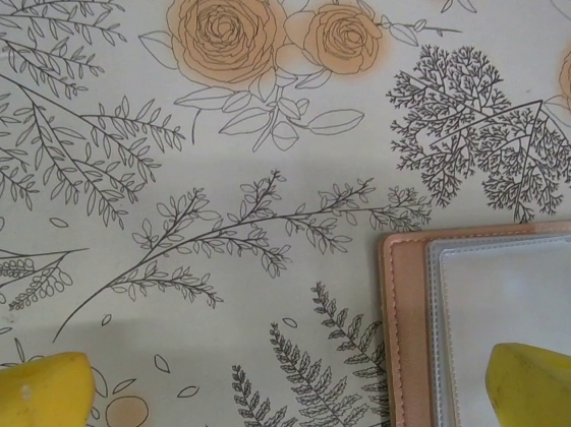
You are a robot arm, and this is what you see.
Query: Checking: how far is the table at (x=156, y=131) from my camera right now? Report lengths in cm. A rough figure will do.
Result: 13 cm.
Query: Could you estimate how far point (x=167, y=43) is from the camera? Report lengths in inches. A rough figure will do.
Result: 5 in.
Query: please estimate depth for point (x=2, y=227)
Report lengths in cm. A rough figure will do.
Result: 12 cm.
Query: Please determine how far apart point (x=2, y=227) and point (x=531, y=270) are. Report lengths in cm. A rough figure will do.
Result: 18 cm.
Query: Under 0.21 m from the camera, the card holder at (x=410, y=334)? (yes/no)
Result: Yes.
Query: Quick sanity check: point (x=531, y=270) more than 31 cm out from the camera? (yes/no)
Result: No.
